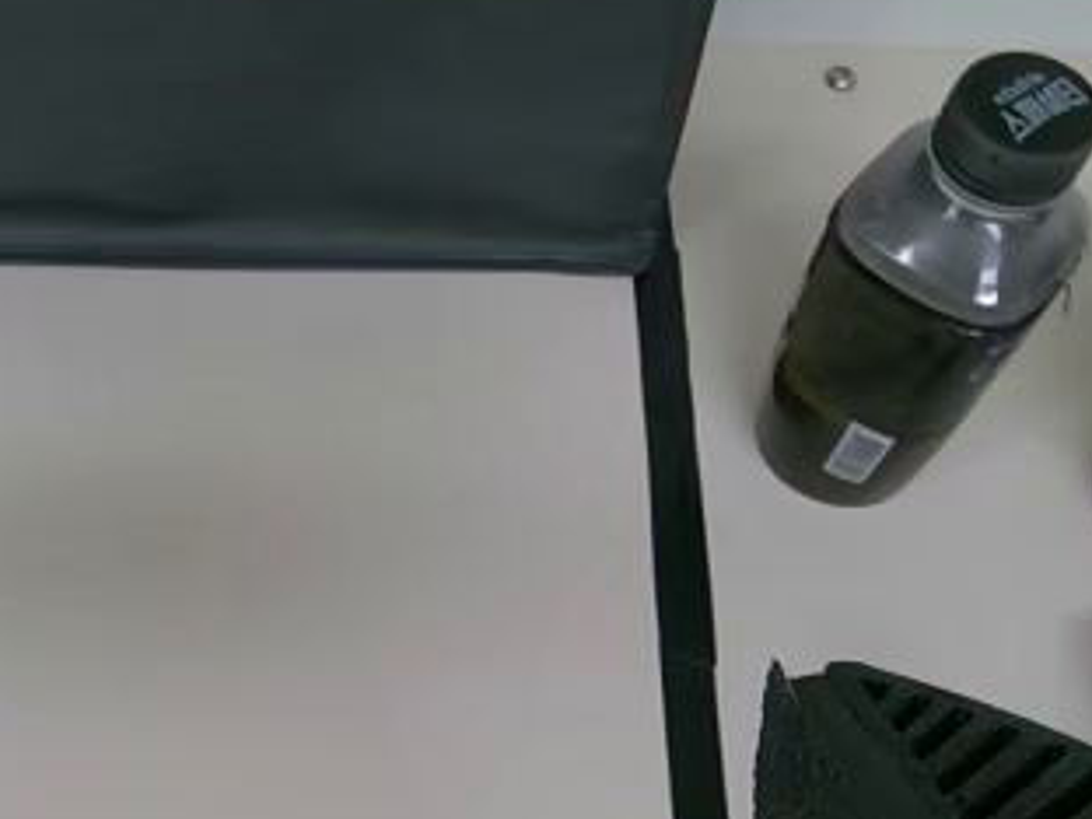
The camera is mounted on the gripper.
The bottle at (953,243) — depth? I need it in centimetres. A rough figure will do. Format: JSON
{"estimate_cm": 39}
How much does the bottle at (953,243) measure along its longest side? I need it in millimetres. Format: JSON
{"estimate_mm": 166}
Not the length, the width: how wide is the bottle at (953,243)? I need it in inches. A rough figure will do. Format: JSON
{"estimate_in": 3}
